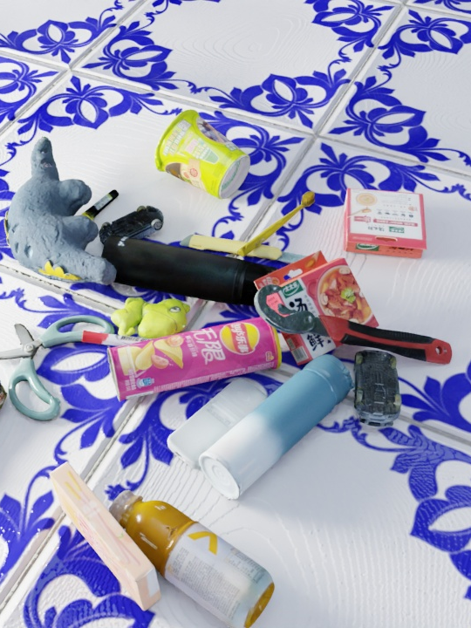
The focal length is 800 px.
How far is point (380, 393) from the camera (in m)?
0.98
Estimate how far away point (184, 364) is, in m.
0.98
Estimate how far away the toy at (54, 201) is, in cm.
116.7
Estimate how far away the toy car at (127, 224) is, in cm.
120.8
